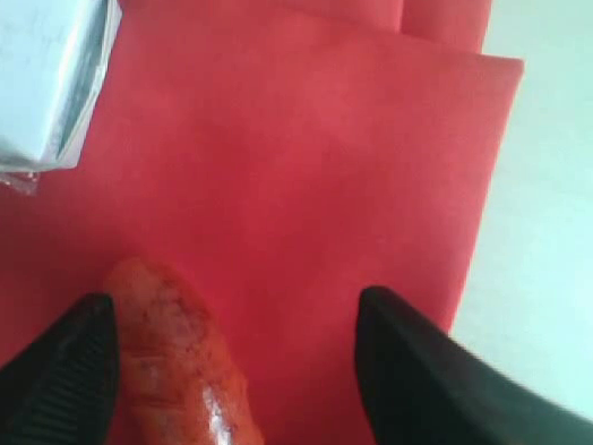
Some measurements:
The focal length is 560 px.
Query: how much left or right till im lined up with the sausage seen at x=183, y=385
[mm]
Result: 12 millimetres to the left
